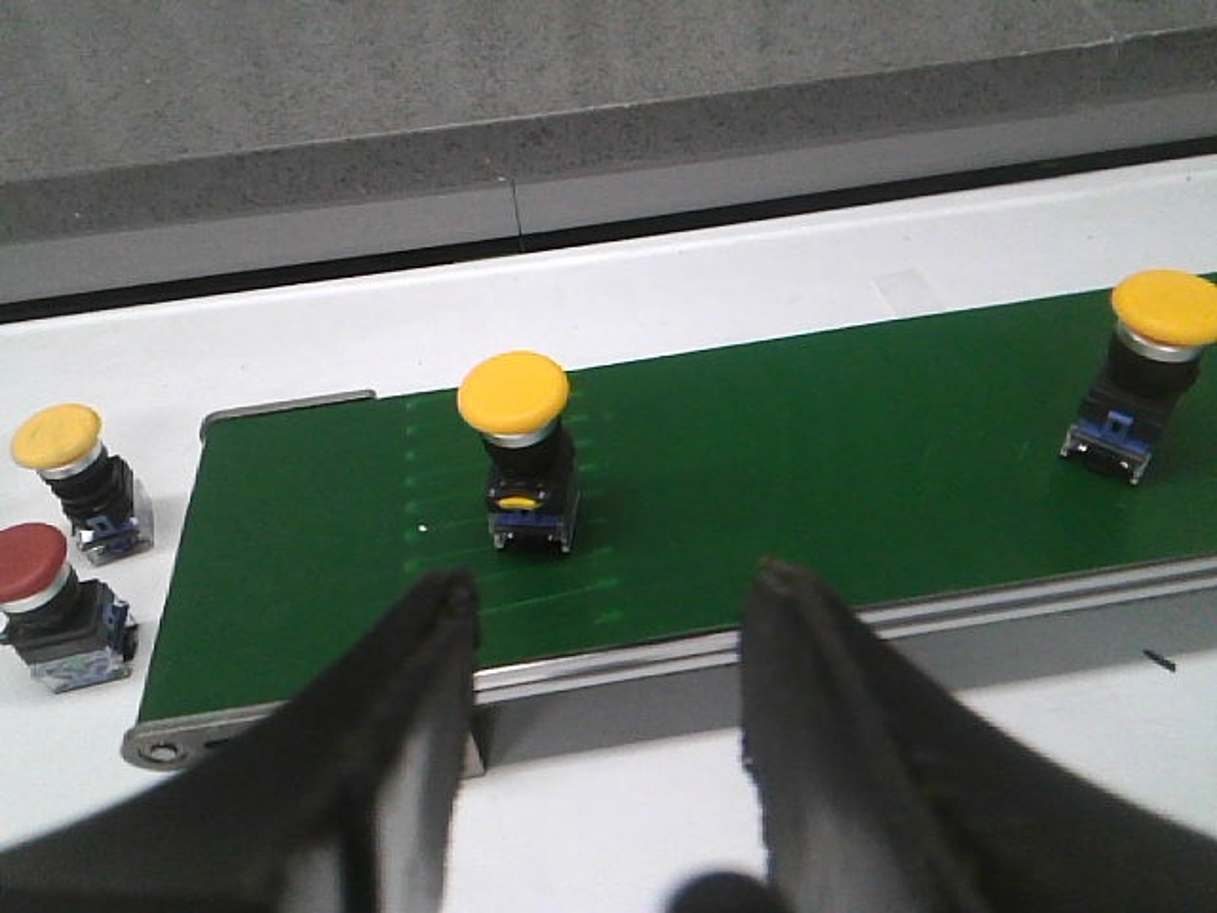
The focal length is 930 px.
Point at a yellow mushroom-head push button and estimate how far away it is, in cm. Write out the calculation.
Location: (514, 398)
Edge pixels: (509, 353), (526, 541)
Span in pixels = √((526 - 509)² + (541 - 353)²) = 189 px
Actual span ≈ 7.1 cm
Depth = focal length × actual span / span in pixels = 930 × 7.1 / 189 = 34.9 cm
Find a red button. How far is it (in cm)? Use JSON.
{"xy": [31, 546], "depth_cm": 36.9}
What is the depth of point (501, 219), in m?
0.602
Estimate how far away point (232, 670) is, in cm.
33.0
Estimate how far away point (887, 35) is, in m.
0.589
